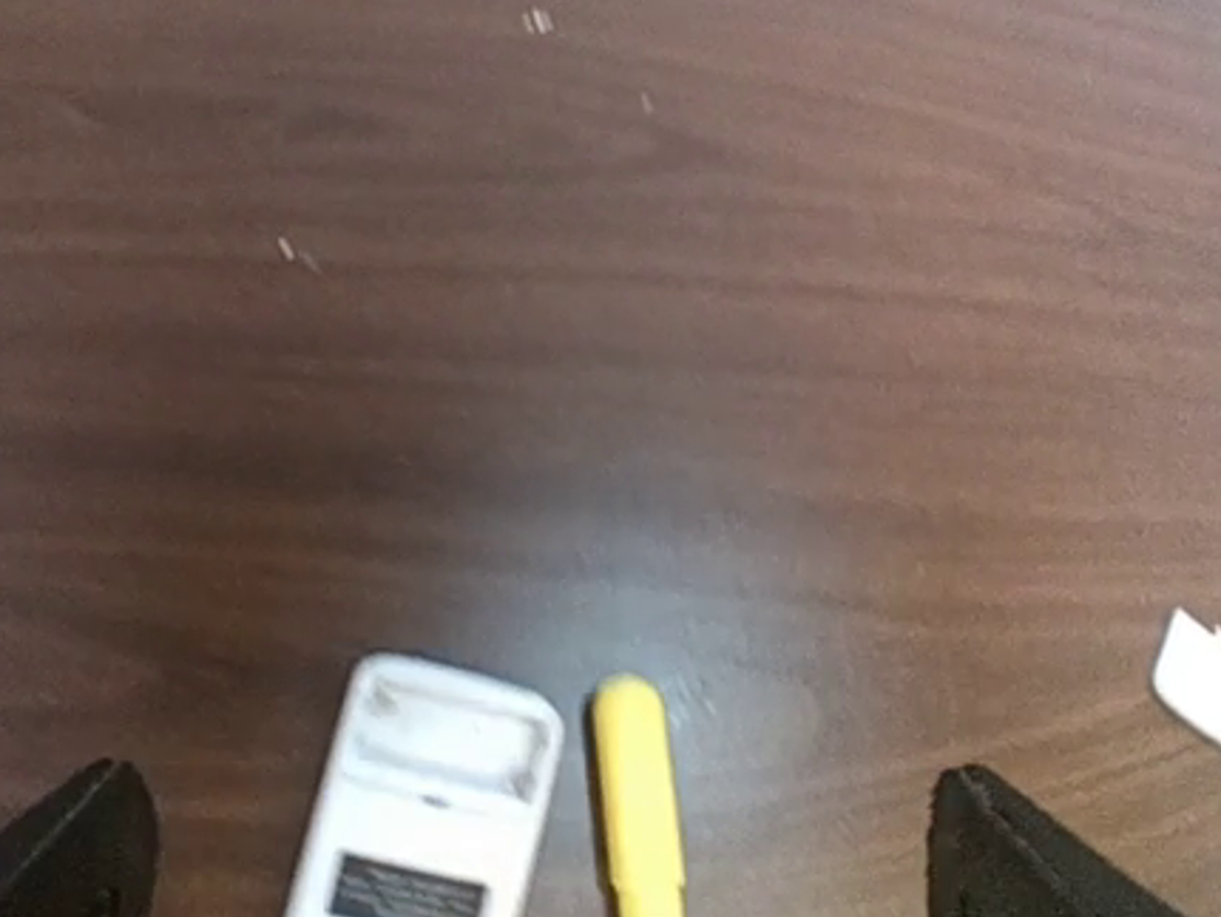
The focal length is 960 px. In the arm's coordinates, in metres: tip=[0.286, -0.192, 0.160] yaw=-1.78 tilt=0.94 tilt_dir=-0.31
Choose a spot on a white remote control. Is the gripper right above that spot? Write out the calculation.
White remote control: pixel (433, 802)
Spot straight below the gripper: (460, 823)
Gap right in the picture: about -0.007 m
Gap up in the picture: about 0.005 m
Picture right, in the arm's axes = (cos(yaw), sin(yaw)) = (cos(-1.78), sin(-1.78)) = (-0.208, -0.978)
Picture up, in the arm's axes = (-sin(yaw), cos(yaw)) = (0.978, -0.208)
Move = gap right * picture right + gap up * picture up = -0.007 * (-0.208, -0.978) + 0.005 * (0.978, -0.208) = (0.006, 0.006) m
New position = tip + move = (0.286, -0.192) + (0.006, 0.006) = (0.292, -0.186) m
Distance to move = sqrt(0.006^2 + 0.006^2) = 0.008 m
Lined up (within 0.02 m)? 0.008 < 0.02, so yes
